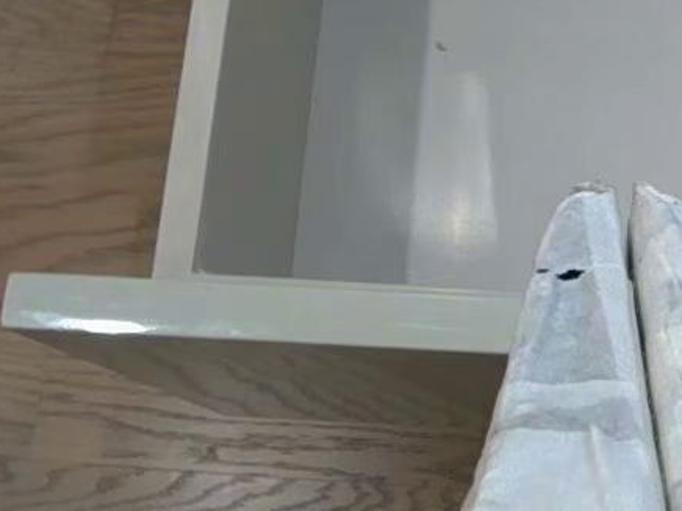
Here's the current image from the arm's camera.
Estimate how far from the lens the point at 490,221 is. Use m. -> 0.576m
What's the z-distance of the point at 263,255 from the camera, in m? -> 0.548m
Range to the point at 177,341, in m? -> 0.361m
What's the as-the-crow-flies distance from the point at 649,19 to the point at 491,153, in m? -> 0.123m
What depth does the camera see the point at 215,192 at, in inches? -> 18.7in
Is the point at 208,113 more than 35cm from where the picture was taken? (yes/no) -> Yes
